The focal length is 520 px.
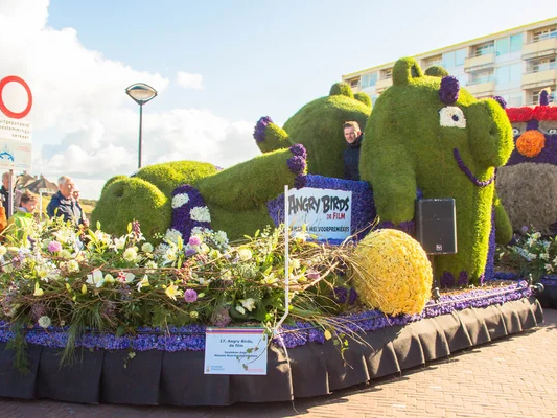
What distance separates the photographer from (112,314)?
4077 millimetres

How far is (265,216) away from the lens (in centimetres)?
623

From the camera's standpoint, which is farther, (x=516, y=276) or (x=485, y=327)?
(x=516, y=276)

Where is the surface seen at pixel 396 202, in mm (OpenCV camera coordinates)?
(1482, -85, 6587)

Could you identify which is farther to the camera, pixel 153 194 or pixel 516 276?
pixel 516 276

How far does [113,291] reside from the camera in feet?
13.4

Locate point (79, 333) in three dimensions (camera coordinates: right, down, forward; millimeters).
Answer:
(-1553, 977, 4104)

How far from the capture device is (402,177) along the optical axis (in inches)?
267

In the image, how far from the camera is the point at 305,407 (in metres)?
4.17

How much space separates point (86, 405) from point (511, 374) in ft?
12.8

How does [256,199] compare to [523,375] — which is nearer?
[523,375]

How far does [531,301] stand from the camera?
7.09 meters

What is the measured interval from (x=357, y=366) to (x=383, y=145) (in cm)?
349

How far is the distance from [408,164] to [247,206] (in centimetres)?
229

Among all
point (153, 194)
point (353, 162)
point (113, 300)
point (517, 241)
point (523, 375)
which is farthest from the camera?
point (517, 241)

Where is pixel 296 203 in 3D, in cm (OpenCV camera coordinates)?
(22, -7, 641)

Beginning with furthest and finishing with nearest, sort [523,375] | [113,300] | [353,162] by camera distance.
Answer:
[353,162]
[523,375]
[113,300]

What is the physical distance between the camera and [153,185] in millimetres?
6147

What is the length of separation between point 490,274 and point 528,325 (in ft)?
3.68

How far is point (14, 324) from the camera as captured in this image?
4.19 meters

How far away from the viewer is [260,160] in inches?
241

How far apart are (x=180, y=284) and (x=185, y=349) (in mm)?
498

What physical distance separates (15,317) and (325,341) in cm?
254
